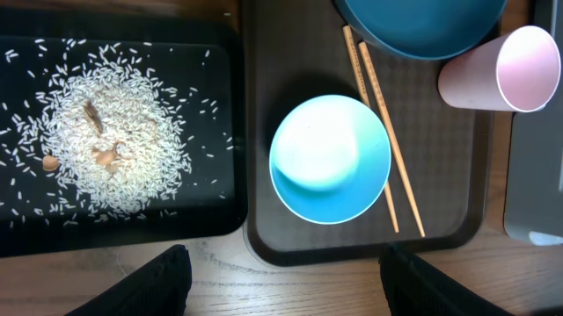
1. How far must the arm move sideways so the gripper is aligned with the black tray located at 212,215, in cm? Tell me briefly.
Just about 7.1 cm left.
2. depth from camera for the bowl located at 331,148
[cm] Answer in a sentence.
It's 30.9 cm away.
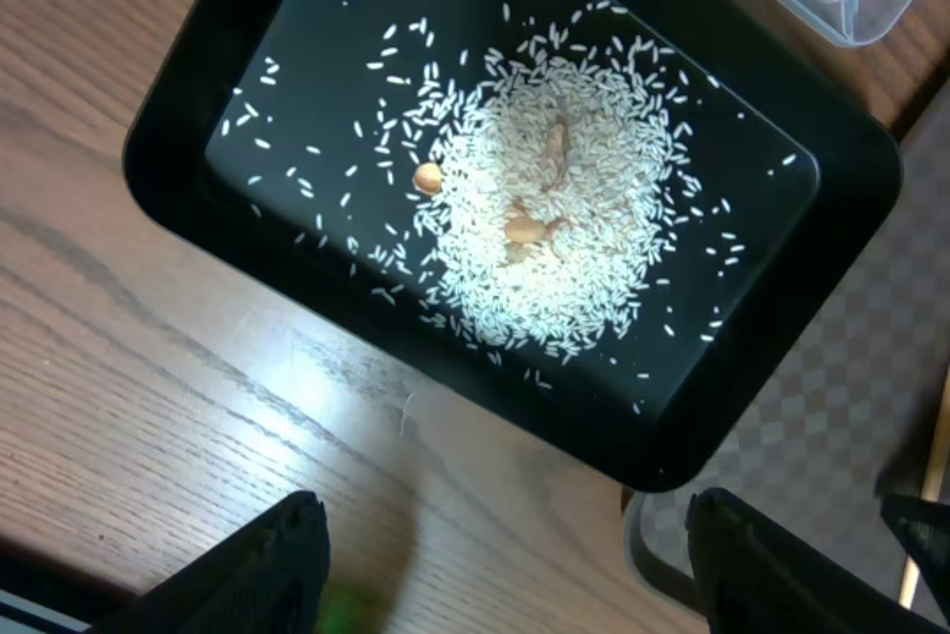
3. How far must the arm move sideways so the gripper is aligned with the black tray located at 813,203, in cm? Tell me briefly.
Just about 15.1 cm right.
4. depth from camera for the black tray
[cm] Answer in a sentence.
It's 27.6 cm away.
